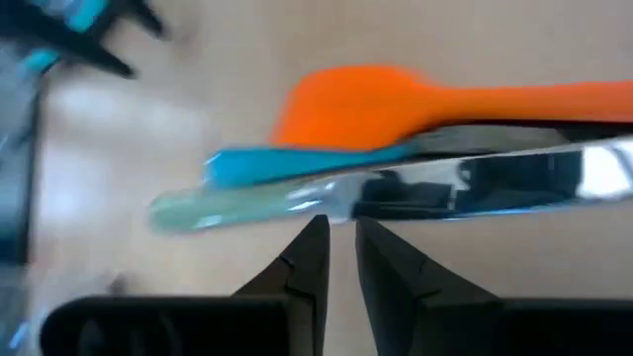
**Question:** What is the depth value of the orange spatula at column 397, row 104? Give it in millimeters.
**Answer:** 119 mm

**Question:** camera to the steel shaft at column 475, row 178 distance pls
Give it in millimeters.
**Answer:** 101 mm

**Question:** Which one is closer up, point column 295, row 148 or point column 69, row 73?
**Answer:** point column 295, row 148

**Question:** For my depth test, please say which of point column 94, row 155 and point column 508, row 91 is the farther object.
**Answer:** point column 94, row 155

